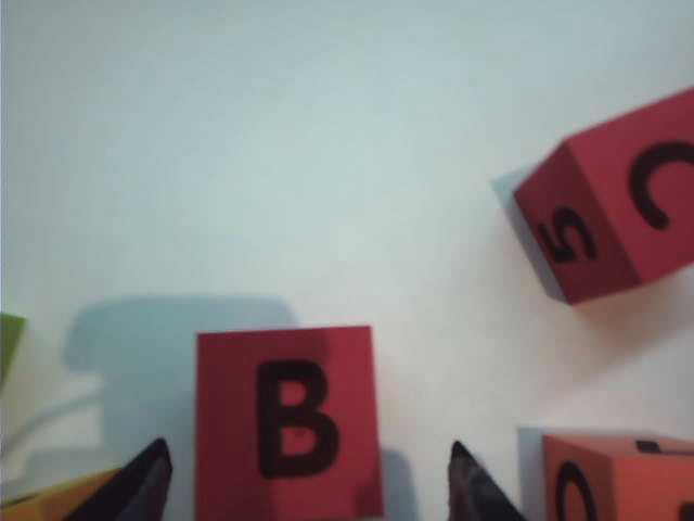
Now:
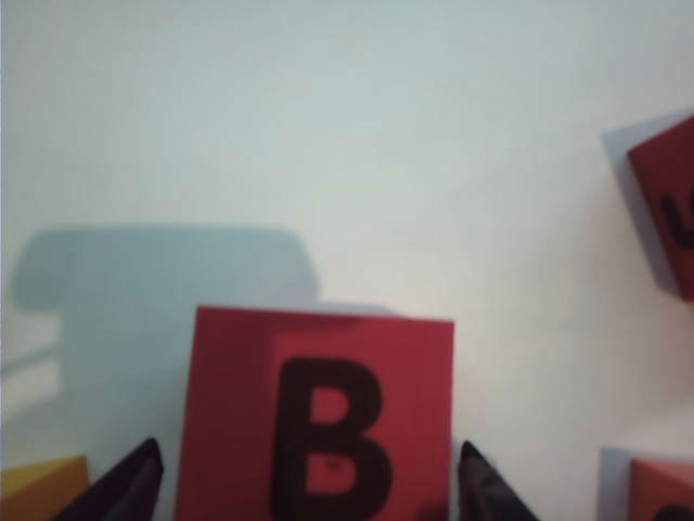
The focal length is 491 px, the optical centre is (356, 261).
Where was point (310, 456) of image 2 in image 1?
[282, 429]
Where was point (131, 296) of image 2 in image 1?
[150, 346]
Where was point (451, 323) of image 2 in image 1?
[369, 327]
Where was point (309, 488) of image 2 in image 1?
[283, 452]
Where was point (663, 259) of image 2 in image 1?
[550, 274]
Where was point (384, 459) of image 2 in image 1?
[332, 425]
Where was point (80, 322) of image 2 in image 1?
[113, 370]
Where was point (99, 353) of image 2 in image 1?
[128, 391]
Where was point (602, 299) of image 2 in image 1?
[507, 308]
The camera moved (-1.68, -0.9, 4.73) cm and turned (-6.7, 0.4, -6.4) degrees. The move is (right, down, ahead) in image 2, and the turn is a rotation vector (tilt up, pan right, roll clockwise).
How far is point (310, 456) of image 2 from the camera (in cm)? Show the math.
Match in image 1: (282, 429)
Lens distortion: small
Without the rotation = (282, 429) rotated by (6.7, -0.4, 6.4) degrees = (266, 358)
Disparity in y = 358 − 456 = -98 px
Pixels from centre = 358 − 261 = 97 px
Depth = (focal length × move down − pixels from centre × move ahead) ÷ disparity = (491 × (-0.9) − 97 × 4.73) ÷ (-98) = (-441.9 − 458.81) ÷ (-98) = -900.71 ÷ (-98) = 9.2 cm
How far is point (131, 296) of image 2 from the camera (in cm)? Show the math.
Match in image 1: (150, 346)
Lens distortion: small
Without the rotation = (150, 346) rotated by (6.7, -0.4, 6.4) degrees = (143, 265)
Disparity in y = 265 − 296 = -31 px
Pixels from centre = 265 − 261 = 4 px
Depth = (focal length × move down − pixels from centre × move ahead) ÷ disparity = (491 × (-0.9) − 4 × 4.73) ÷ (-31) = (-441.9 − 18.92) ÷ (-31) = -460.82 ÷ (-31) = 14.9 cm
